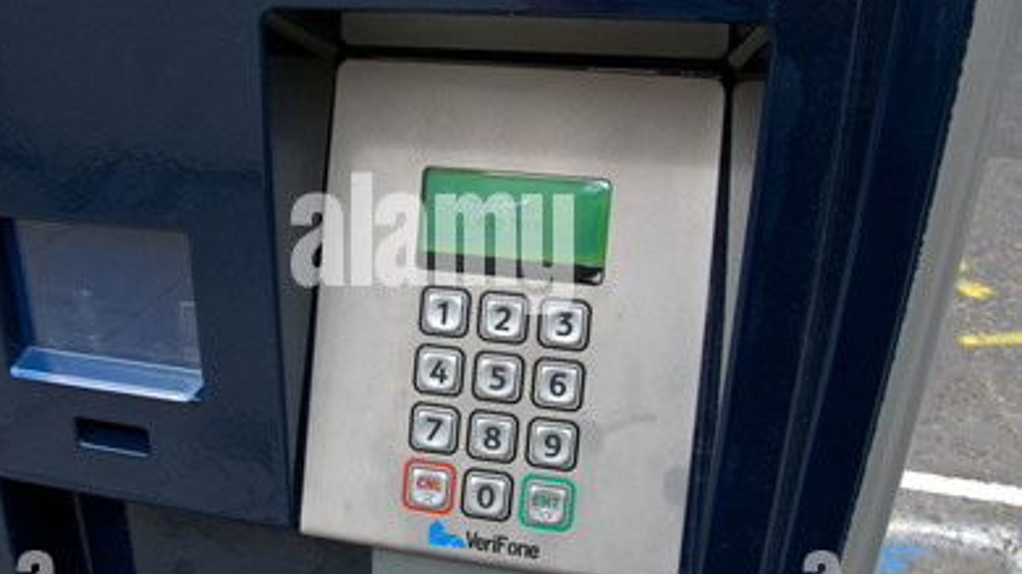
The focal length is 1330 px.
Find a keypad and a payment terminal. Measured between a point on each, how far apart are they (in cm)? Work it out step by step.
Keypad: pixel (488, 402), depth: about 42.5 cm
Payment terminal: pixel (512, 313), depth: about 42.0 cm
Gap in the image plane: about 3.0 cm
Depth gap = 42.5 - 42.0 = 0.5 cm
Straight-line distance = sqrt(gap in the image plane^2 + depth gap^2) = sqrt(3.0^2 + 0.5^2) = 3.0 cm
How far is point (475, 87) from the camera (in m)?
0.418
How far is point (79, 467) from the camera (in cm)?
43.9
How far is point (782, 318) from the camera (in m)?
0.376
